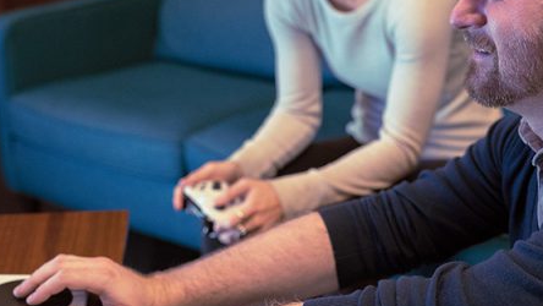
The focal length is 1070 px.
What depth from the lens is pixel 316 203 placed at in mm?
1901

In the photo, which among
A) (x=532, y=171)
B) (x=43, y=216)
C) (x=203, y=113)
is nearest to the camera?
(x=532, y=171)

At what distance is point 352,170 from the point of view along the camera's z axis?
1.93 metres

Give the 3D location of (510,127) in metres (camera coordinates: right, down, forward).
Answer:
(0.31, -0.03, 1.37)

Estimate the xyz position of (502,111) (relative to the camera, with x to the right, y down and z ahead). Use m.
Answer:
(0.48, -0.09, 2.20)

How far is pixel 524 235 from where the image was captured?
129cm

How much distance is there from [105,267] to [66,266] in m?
0.05

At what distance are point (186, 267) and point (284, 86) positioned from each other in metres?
0.83

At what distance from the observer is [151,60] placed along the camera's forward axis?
130 inches

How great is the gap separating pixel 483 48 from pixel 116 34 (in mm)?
2147

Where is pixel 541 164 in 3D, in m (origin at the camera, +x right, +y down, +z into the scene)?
(0.30, 0.01, 1.18)

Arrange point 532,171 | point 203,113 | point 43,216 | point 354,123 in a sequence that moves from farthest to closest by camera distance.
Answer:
point 203,113 → point 354,123 → point 43,216 → point 532,171

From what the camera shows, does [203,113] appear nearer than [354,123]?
No

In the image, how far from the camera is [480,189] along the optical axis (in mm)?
1397

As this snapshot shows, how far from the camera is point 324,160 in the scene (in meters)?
2.14

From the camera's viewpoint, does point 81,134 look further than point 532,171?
Yes

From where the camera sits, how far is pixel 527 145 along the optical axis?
1251 mm

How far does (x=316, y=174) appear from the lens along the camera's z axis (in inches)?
75.7

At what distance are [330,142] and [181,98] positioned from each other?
75 cm

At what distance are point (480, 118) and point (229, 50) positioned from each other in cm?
116

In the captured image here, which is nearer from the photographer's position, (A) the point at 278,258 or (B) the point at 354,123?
(A) the point at 278,258

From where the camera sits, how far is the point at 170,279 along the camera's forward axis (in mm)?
1373

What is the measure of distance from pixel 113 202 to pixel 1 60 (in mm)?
523
